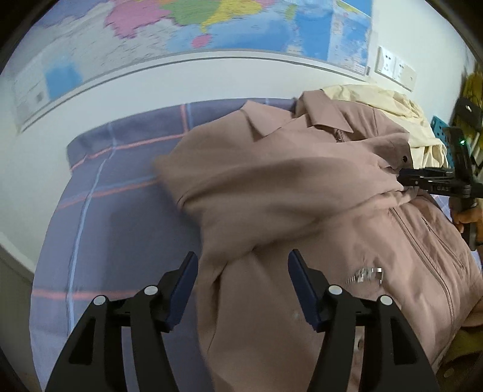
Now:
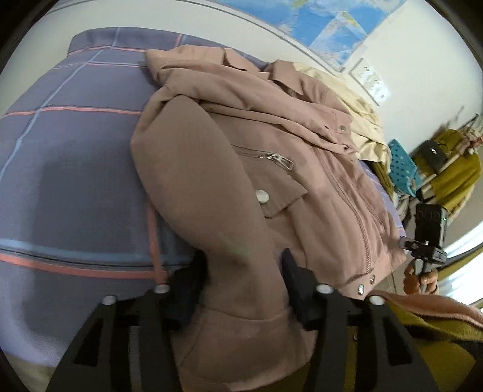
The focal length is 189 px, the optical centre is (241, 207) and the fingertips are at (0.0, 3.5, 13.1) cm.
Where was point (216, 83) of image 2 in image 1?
[270, 214]
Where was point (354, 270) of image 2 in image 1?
[438, 349]
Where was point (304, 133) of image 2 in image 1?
[381, 206]
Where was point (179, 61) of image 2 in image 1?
[204, 183]
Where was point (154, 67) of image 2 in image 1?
[174, 198]
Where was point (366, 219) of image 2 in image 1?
[452, 283]
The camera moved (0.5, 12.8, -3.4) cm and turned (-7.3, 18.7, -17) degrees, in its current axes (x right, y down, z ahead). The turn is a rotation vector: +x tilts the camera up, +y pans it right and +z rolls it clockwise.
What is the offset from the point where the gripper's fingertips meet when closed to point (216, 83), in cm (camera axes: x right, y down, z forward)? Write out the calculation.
Match in image 1: (270, 214)
Lens distortion: too large to triangulate
Depth: about 18.3 cm
Right of the camera: about -2.9 cm
Down from the camera: about -14.4 cm
Offset = (right, down, depth) - fingertips = (-2.9, -14.4, 18.3) - (0.0, 3.5, 13.1) = (-2.9, -17.9, 5.2) cm
Between the fingers? no
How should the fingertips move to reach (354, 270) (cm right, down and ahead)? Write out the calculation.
Match in image 1: (438, 349)
Lens distortion: too large to triangulate
Depth: about 17.0 cm
Right of the camera: about 12.3 cm
Down from the camera: about 6.8 cm
Offset = (right, down, depth) - fingertips = (12.3, 6.8, 17.0) - (0.0, 3.5, 13.1) = (12.3, 3.3, 3.9) cm
Between the fingers? no
